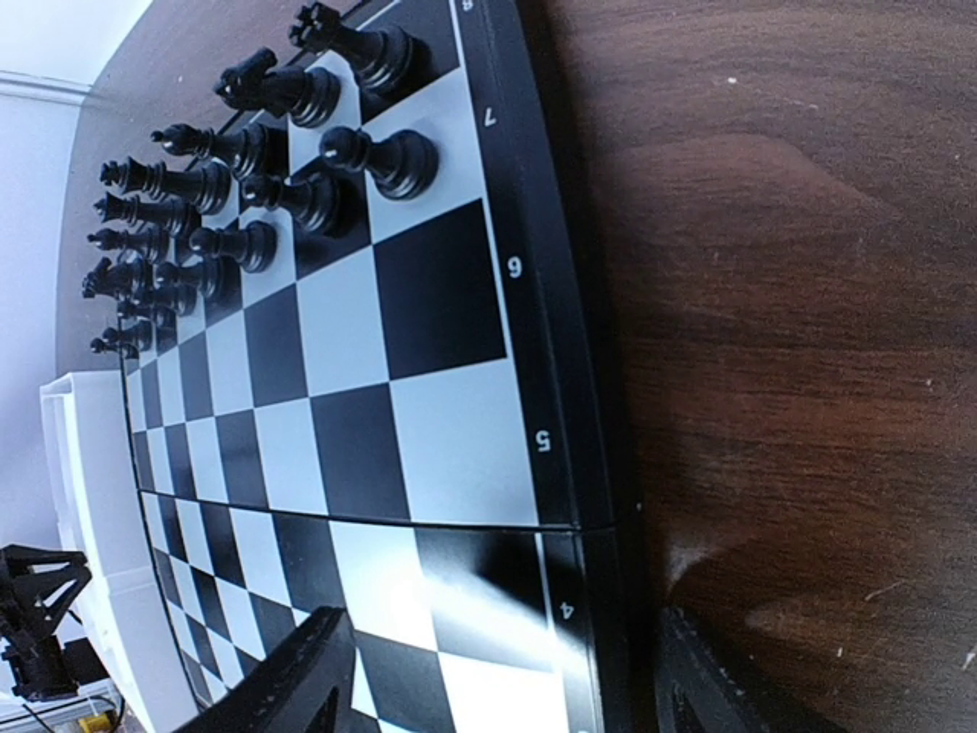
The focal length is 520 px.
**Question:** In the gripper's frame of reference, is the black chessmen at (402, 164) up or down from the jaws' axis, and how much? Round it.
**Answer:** up 8 cm

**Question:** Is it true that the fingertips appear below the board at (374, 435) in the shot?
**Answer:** yes

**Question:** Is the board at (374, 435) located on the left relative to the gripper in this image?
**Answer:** yes

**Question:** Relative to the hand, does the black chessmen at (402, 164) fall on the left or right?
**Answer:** left

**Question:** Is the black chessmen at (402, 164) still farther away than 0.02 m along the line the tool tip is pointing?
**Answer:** yes

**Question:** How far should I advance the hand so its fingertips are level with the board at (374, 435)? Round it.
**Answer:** 4 cm

